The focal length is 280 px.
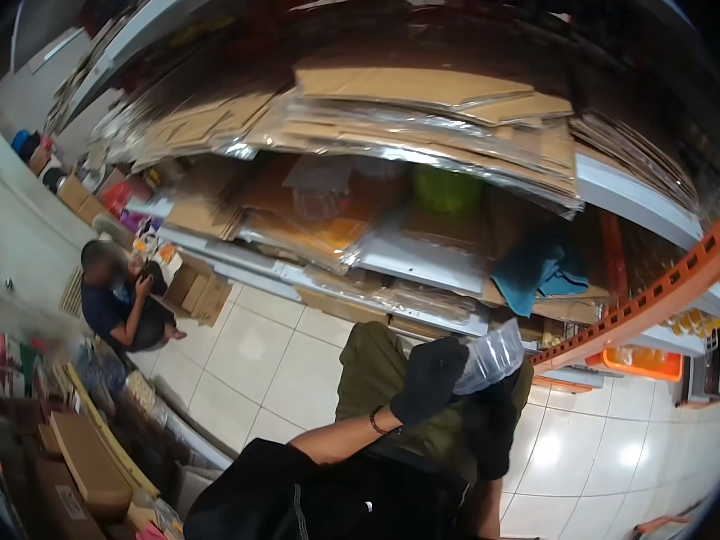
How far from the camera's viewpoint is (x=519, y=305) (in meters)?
0.425

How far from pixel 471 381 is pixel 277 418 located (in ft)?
3.499

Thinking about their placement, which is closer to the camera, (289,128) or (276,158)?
(289,128)

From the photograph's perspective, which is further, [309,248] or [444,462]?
[309,248]

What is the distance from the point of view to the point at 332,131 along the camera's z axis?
249 mm

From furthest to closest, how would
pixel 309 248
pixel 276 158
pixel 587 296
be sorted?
pixel 276 158
pixel 309 248
pixel 587 296

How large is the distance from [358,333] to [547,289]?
485mm

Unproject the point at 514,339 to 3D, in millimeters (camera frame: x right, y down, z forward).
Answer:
(194, 85, 299)

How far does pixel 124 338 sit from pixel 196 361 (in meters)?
0.462

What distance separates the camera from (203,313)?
1221 mm

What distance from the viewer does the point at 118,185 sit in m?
1.894

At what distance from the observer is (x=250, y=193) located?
0.680m

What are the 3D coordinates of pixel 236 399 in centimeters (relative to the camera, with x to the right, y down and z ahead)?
(-58.6, 62.0, 112.4)

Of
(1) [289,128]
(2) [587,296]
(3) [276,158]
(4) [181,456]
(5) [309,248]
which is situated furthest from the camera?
(4) [181,456]

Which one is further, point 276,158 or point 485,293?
point 276,158

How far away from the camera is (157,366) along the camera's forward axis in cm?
185.8

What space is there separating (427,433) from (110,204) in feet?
10.581

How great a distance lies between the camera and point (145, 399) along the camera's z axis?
2.982 ft

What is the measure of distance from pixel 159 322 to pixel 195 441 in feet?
2.489

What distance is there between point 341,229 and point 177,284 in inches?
51.51

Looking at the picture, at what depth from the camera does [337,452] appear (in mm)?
345

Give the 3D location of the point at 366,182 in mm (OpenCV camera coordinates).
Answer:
(16, -195, 599)

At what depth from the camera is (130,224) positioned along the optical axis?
1.915 m
